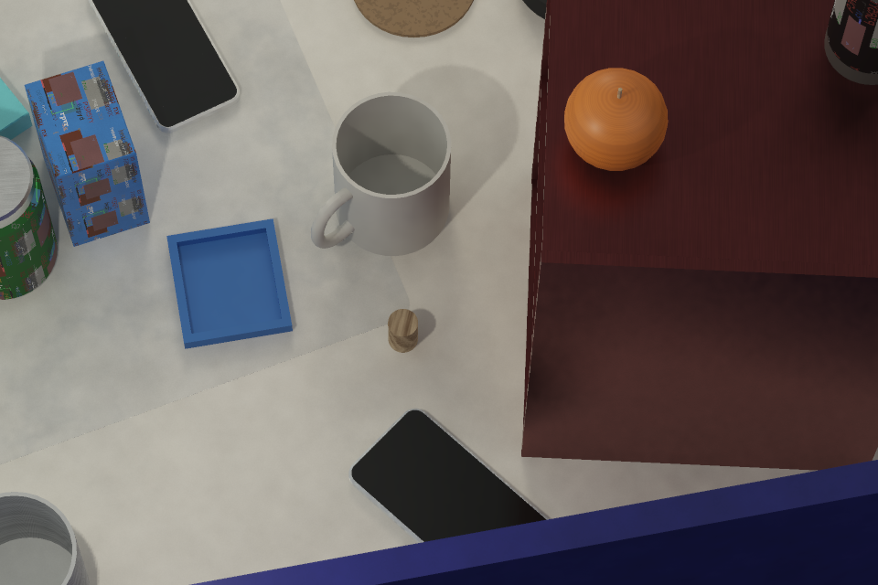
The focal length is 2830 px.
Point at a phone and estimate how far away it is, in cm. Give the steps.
Position in the image: (435, 483)
Endpoints: (411, 536), (478, 458)
Size in the image = √((478 - 411)² + (536 - 458)²) = 103 px
Actual size ≈ 7.7 cm
Depth = focal length × actual size / size in the image = 2830 × 7.7 / 103 = 211.6 cm
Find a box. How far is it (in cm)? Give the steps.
Position in the image: (88, 153)
Endpoints: (46, 167), (131, 139)
Size in the image = √((131 - 46)² + (167 - 139)²) = 89 px
Actual size ≈ 6.4 cm
Depth = focal length × actual size / size in the image = 2830 × 6.4 / 89 = 203.5 cm
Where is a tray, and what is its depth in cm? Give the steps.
Position in the image: (229, 283)
Endpoints: (176, 292), (282, 274)
Size in the image = √((282 - 176)² + (292 - 274)²) = 108 px
Actual size ≈ 8.1 cm
Depth = focal length × actual size / size in the image = 2830 × 8.1 / 108 = 212.2 cm
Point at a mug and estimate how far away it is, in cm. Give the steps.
Position in the image: (388, 164)
Endpoints: (376, 253), (395, 92)
Size in the image = √((395 - 376)² + (253 - 92)²) = 162 px
Actual size ≈ 12.8 cm
Depth = focal length × actual size / size in the image = 2830 × 12.8 / 162 = 223.6 cm
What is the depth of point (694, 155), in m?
1.805
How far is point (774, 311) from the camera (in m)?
1.826
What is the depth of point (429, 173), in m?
2.179
